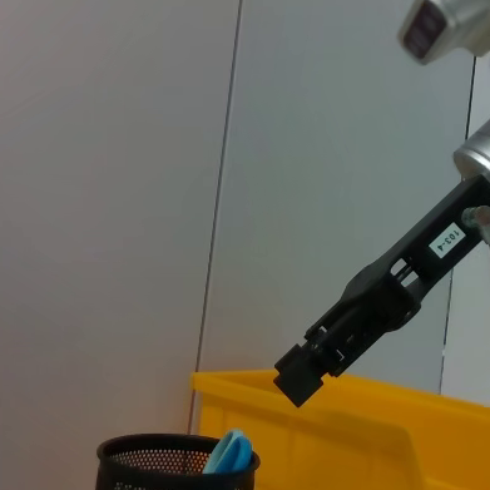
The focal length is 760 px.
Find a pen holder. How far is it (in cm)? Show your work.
Location: (152, 484)
Opposite edges: (97, 481), (253, 481)
Apparent size = 253 - 97 = 156 px
Real size ≈ 7.3 cm
Depth = focal length × real size / apparent size = 760 × 7.3 / 156 = 35.6 cm
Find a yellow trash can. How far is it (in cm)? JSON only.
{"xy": [375, 453], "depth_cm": 45.3}
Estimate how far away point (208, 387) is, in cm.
54.6
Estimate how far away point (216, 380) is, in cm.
54.4
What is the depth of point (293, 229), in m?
0.668
